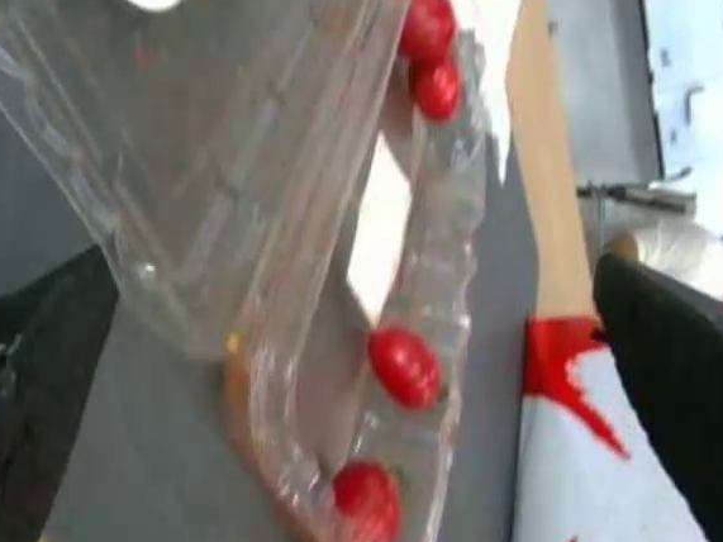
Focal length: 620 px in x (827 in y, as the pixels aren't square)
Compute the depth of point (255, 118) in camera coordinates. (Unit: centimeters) 18.4 centimeters.
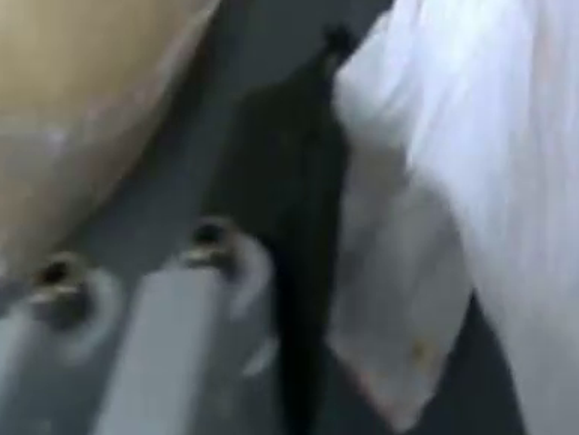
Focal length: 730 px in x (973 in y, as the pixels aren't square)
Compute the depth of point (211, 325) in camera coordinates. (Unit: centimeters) 7.5 centimeters.
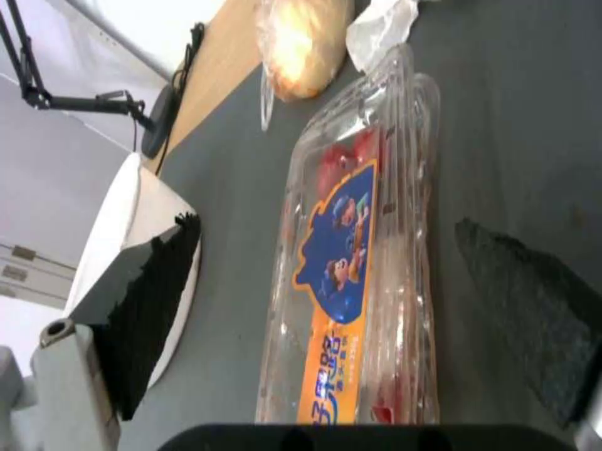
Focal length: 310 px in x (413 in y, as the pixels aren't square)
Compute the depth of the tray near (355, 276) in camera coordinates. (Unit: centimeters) 14.2 centimeters.
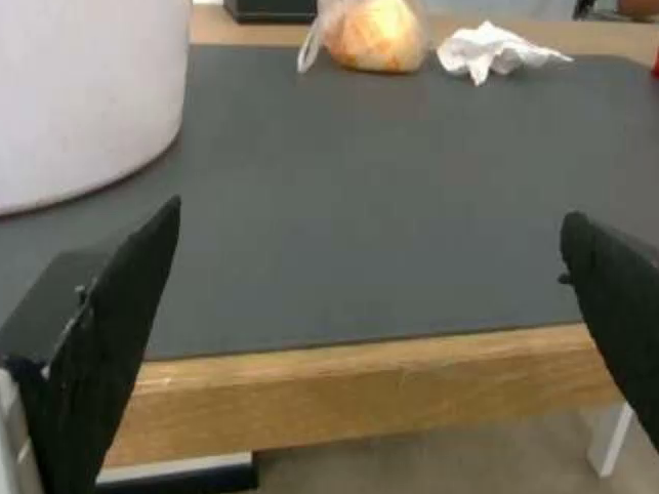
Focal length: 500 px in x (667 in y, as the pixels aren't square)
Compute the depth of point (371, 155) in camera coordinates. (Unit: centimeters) 29.2 centimeters.
